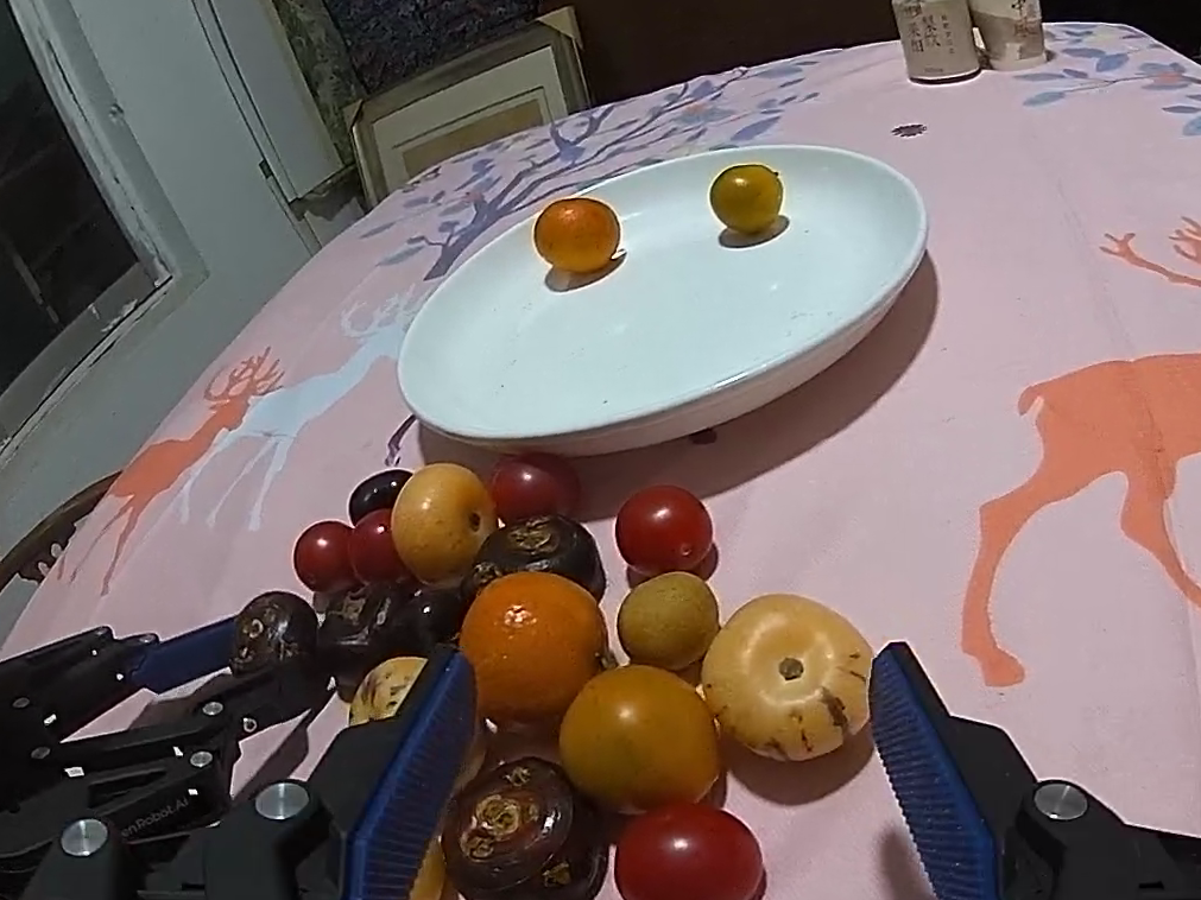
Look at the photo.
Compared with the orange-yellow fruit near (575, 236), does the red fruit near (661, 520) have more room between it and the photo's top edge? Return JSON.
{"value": "yes"}
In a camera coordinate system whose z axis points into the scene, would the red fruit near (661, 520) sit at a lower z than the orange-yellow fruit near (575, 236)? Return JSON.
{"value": "yes"}
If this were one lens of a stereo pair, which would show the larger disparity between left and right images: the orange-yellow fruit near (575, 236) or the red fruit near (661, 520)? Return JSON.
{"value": "the red fruit"}
